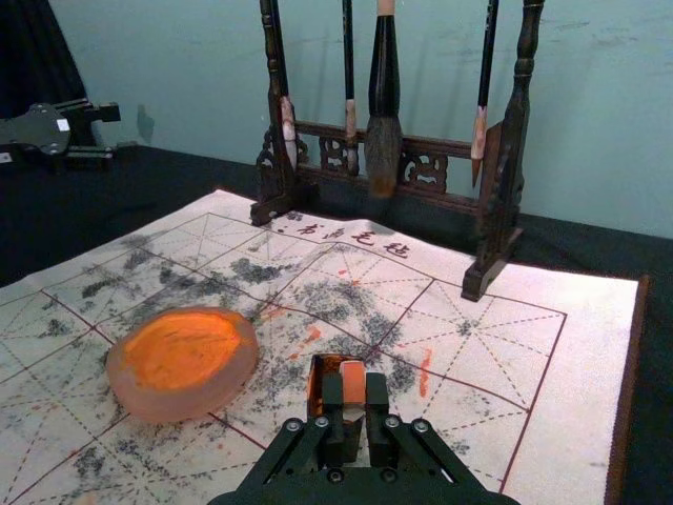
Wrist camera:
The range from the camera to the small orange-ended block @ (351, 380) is 15cm.
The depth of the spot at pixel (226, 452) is 22cm.
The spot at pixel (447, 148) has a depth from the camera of 33cm.
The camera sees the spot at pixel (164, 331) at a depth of 29cm.
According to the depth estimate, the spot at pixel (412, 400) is 24cm from the camera.
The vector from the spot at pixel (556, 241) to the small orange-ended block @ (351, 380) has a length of 31cm.
